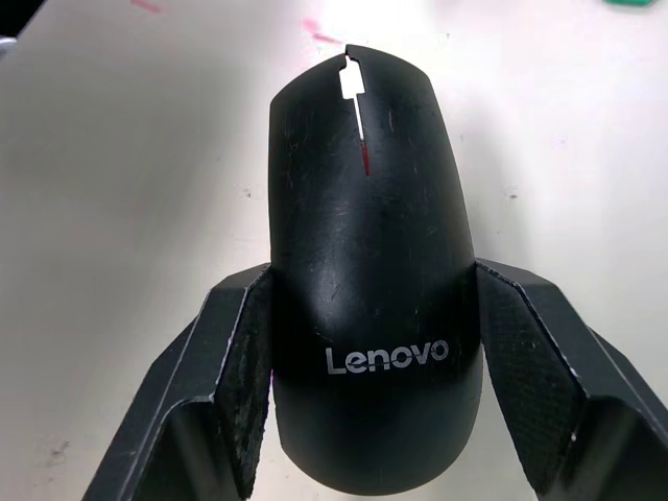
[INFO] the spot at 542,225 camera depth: 7 inches.
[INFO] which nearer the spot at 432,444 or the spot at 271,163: The spot at 432,444.
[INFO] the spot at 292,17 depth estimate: 8 inches.
